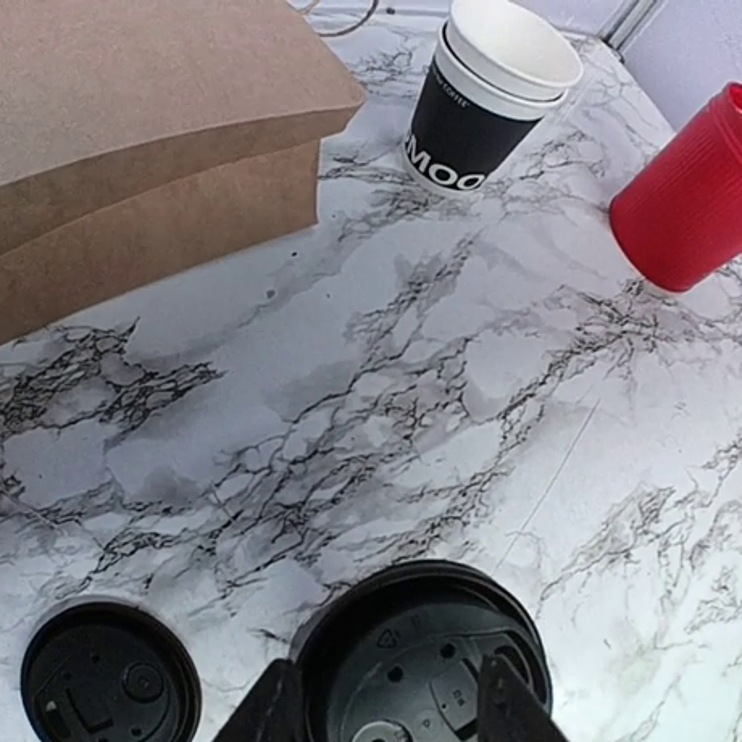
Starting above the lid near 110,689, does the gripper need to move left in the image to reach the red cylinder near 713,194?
no
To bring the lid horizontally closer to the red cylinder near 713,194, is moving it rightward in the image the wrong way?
no
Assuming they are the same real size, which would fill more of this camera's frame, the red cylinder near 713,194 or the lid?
the lid
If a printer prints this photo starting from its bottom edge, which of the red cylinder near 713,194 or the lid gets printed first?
the lid
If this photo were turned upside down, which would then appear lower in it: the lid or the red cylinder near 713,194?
the red cylinder
